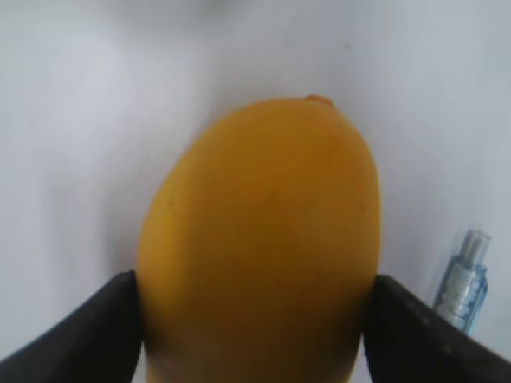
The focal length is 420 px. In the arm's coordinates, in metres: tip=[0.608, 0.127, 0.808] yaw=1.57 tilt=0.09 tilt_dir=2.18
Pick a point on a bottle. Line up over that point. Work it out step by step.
Bottle: pixel (464, 285)
Going straight down, the gripper lands at: (252, 318)
Offset right in the picture ~ 0.076 m
Offset up in the picture ~ -0.005 m (measured parallel to the ground, though from here the point appears above the landing spot)
Picture right, in the arm's axes = (cos(yaw), sin(yaw)) = (cos(1.57), sin(1.57)) = (0.001, 1.000)
Picture up, in the arm's axes = (-sin(yaw), cos(yaw)) = (-1.000, 0.001)
Move = offset right * picture right + offset up * picture up = 0.076 * (0.001, 1.000) + (-0.005) * (-1.000, 0.001) = (0.005, 0.076) m
Target = tip + move = (0.608, 0.127) + (0.005, 0.076) = (0.613, 0.203) m
Distance to move = sqrt(0.005**2 + 0.076**2) = 0.076 m
Lined up to begin with (within 0.02 m)? 0.076 >= 0.02, so no
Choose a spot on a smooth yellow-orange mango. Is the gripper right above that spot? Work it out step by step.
Smooth yellow-orange mango: pixel (256, 256)
Going straight down, the gripper lands at: (252, 318)
Offset right in the picture ~ 0.000 m
Offset up in the picture ~ 0.025 m
Picture right, in the arm's axes = (cos(yaw), sin(yaw)) = (cos(1.57), sin(1.57)) = (0.001, 1.000)
Picture up, in the arm's axes = (-sin(yaw), cos(yaw)) = (-1.000, 0.001)
Move = offset right * picture right + offset up * picture up = 0.000 * (0.001, 1.000) + 0.025 * (-1.000, 0.001) = (-0.025, 0.000) m
Target = tip + move = (0.608, 0.127) + (-0.025, 0.000) = (0.583, 0.127) m
Distance to move = sqrt((-0.025)**2 + 0.000**2) = 0.025 m
Lined up (within 0.02 m)? 0.025 >= 0.02, so no
